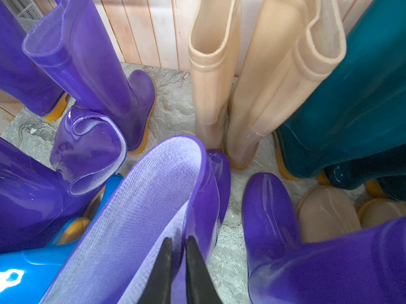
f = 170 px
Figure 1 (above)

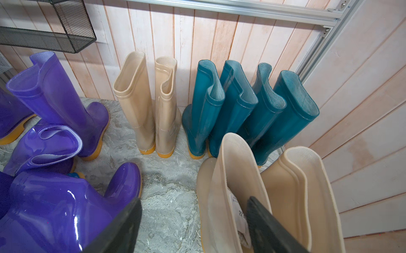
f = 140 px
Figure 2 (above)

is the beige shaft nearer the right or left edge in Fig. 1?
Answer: right
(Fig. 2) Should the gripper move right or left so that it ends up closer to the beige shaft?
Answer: left
